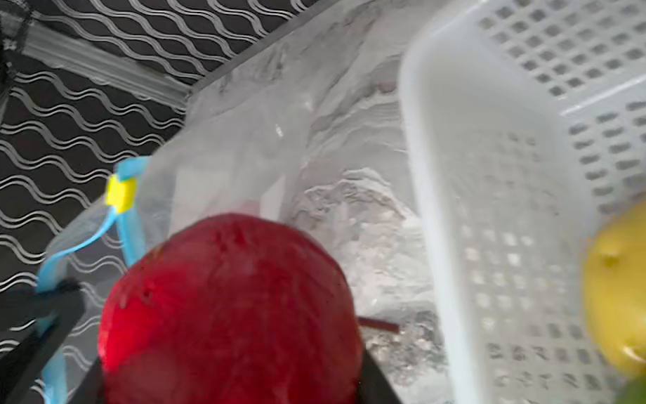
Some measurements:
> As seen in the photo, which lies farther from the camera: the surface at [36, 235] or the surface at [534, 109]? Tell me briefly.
That would be the surface at [36, 235].
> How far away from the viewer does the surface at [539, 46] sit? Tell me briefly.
289 mm or so.
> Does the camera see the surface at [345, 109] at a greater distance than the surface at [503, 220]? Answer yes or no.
yes
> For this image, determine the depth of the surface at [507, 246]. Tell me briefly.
Looks like 278 mm.
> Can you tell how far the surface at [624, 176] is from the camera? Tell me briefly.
Looks like 303 mm.
